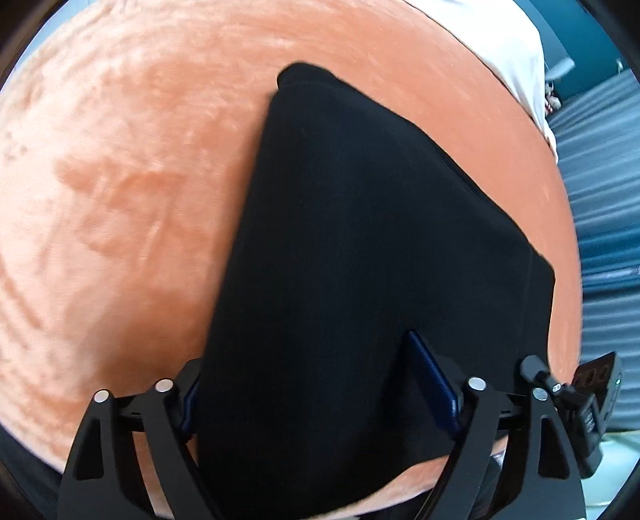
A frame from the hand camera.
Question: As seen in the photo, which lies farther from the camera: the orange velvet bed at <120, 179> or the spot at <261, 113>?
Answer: the spot at <261, 113>

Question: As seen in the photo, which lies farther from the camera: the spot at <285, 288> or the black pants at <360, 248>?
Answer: the black pants at <360, 248>

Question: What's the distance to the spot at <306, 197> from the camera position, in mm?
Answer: 113 millimeters

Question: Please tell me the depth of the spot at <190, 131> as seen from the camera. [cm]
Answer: 11.8 centimeters

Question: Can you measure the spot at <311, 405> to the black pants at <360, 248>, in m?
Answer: 0.077 meters

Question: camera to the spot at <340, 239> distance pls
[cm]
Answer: 11.6 centimeters

